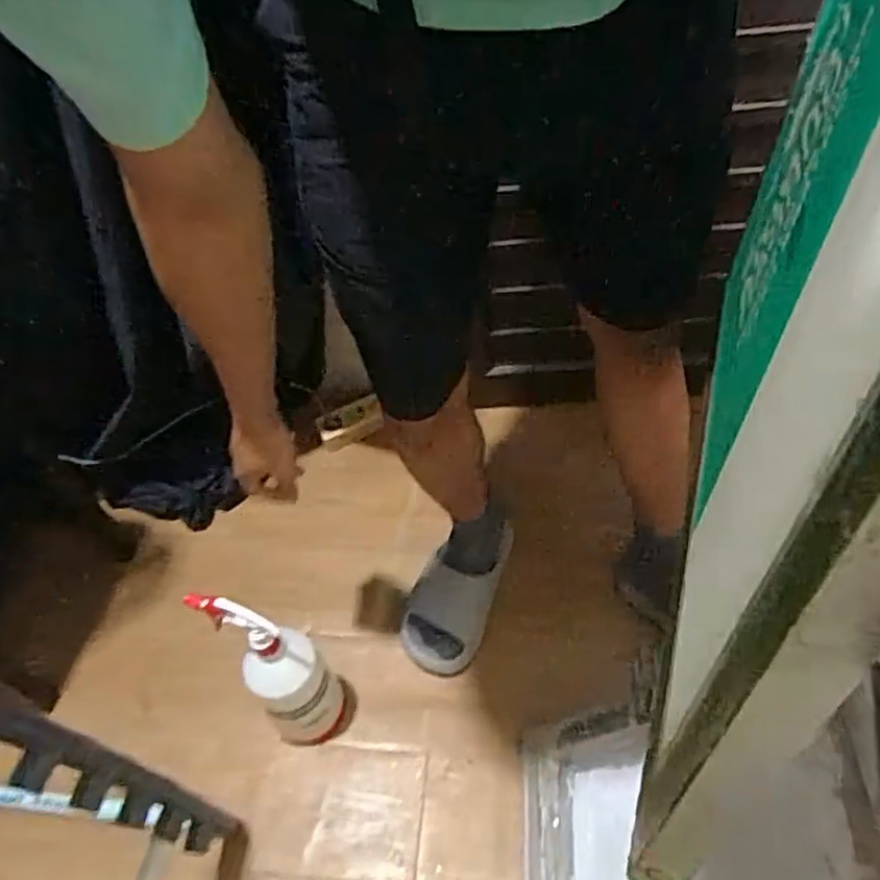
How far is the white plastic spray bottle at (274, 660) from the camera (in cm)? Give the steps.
Opposite edges: (217, 595), (323, 741)
Actual span ≈ 21.8 cm
Span in the image = sqrt((323 - 217)^2 + (741 - 595)^2) = 180 px
Focal length ≈ 690 px
Depth = focal length * actual span / span in the image = 690 * 21.8 / 180 = 83.6 cm
